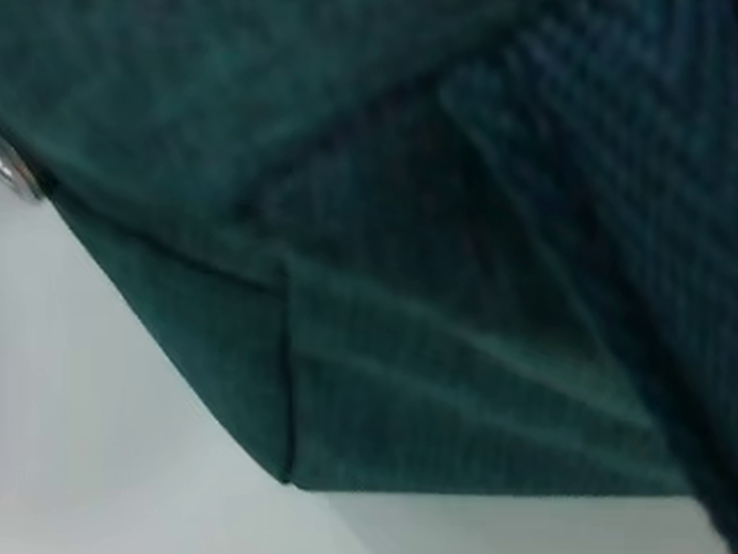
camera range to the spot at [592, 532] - 26.3 centimeters
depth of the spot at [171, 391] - 28.2 centimeters
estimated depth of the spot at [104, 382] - 28.7 centimeters
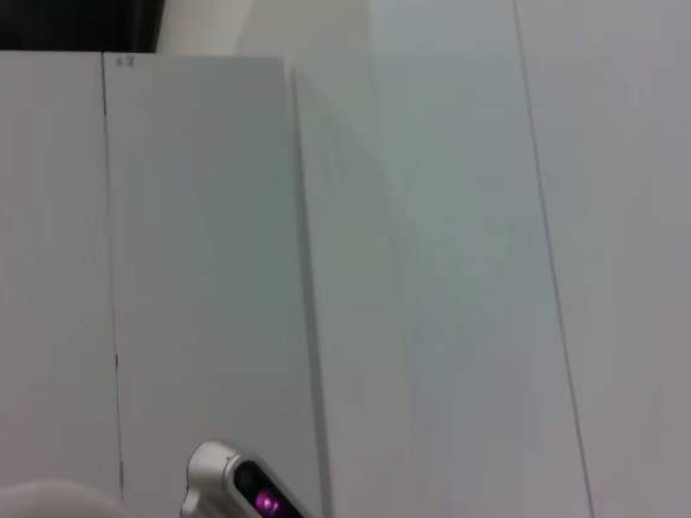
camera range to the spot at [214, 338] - 142.0 centimeters
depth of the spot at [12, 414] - 131.3 centimeters
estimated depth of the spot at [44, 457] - 131.5 centimeters
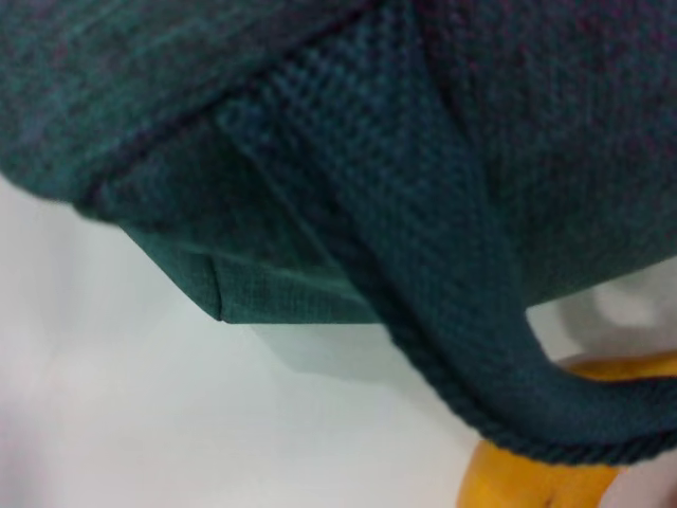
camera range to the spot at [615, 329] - 23.4 centimeters
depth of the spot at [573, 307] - 23.5 centimeters
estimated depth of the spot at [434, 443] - 23.8 centimeters
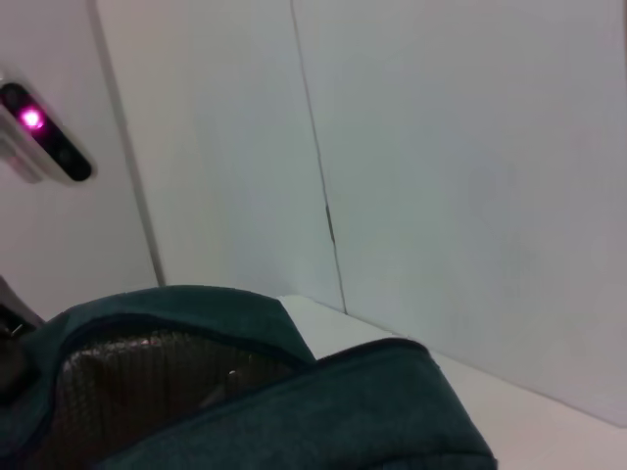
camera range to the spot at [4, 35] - 123.2 centimeters
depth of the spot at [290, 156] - 73.8 centimeters
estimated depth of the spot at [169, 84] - 102.5 centimeters
